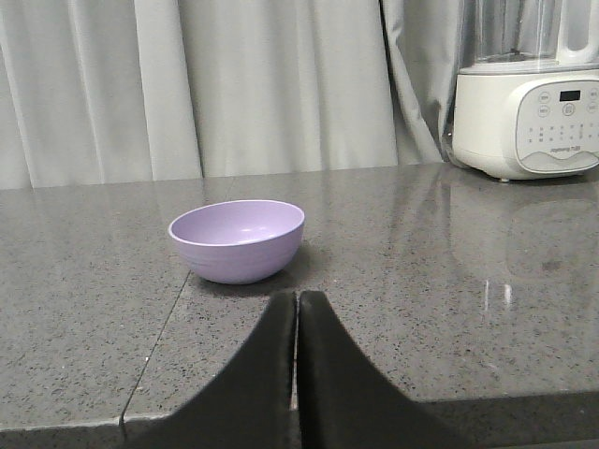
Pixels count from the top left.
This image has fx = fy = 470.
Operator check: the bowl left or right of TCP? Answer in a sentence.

Aligning the TCP with the bowl requires a shift to the left.

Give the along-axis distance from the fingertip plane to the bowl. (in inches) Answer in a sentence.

Along the gripper's pointing direction, the bowl lies ahead of the fingertips by 10.4 inches.

